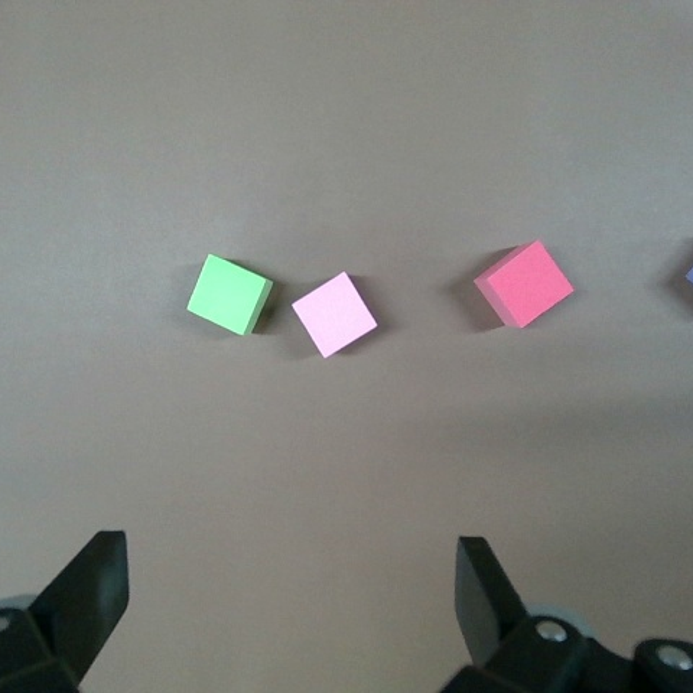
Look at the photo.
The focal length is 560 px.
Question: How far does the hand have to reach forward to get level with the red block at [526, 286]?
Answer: Depth-wise, along the approach, the red block at [526, 286] lies in front of the fingers by 37.3 centimetres.

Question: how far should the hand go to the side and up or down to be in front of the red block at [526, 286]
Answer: The gripper is lined up with the red block at [526, 286] once it moves 19.7 centimetres right and 9.2 centimetres up.

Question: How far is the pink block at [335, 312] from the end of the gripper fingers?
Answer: The separation between the fingertips and the pink block at [335, 312] measures 38.3 centimetres.

